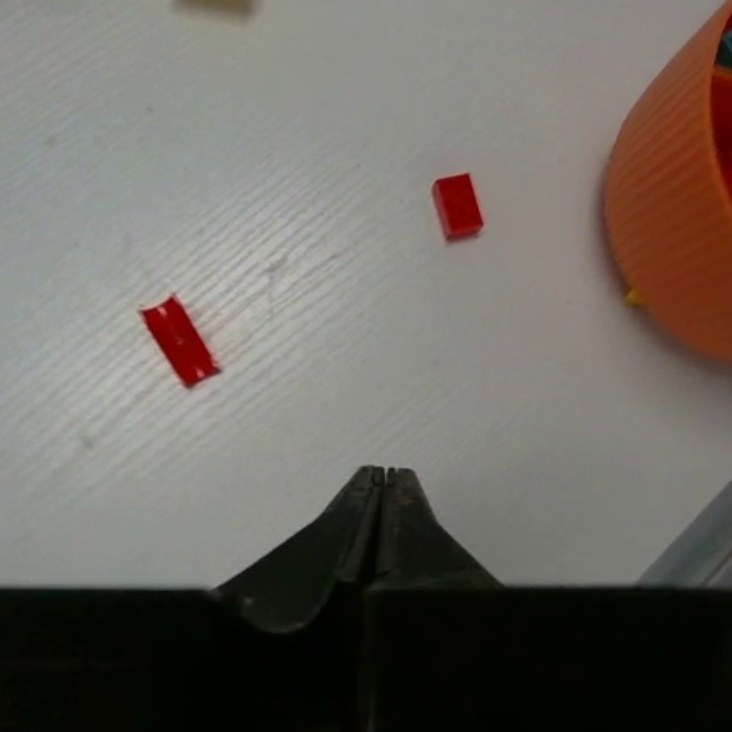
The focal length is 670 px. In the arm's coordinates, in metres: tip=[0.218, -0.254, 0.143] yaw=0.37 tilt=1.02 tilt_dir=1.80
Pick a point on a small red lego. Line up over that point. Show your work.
Small red lego: pixel (453, 193)
Where the gripper would land: (385, 480)
Error right in the image ≈ 0.049 m
Error up in the image ≈ 0.124 m
Image right, in the arm's axes = (cos(yaw), sin(yaw)) = (cos(0.37), sin(0.37)) = (0.932, 0.362)
Image up, in the arm's axes = (-sin(yaw), cos(yaw)) = (-0.362, 0.932)
Move = error right * image right + error up * image up = 0.049 * (0.932, 0.362) + 0.124 * (-0.362, 0.932) = (0.001, 0.133) m
Goal = tip + move = (0.218, -0.254) + (0.001, 0.133) = (0.219, -0.121) m
Length of the move = sqrt(0.001^2 + 0.133^2) = 0.133 m
Already lined up (within 0.02 m)? 0.133 >= 0.02, so no
